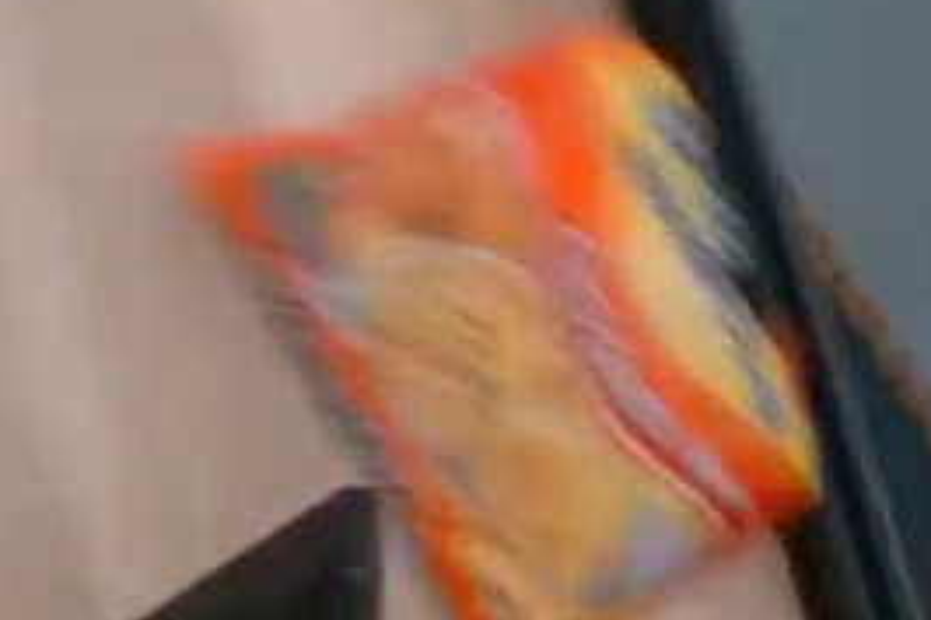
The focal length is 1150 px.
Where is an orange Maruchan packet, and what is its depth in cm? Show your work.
Location: (495, 246)
Opposite edges: (364, 450), (737, 221)
Size in the image = √((737 - 364)² + (450 - 221)²) = 438 px
True size ≈ 9.5 cm
Distance from the camera = focal length · true size / size in the image = 1150 · 9.5 / 438 = 24.9 cm
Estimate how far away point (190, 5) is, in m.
0.248
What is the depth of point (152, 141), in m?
0.240
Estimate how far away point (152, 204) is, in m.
0.239
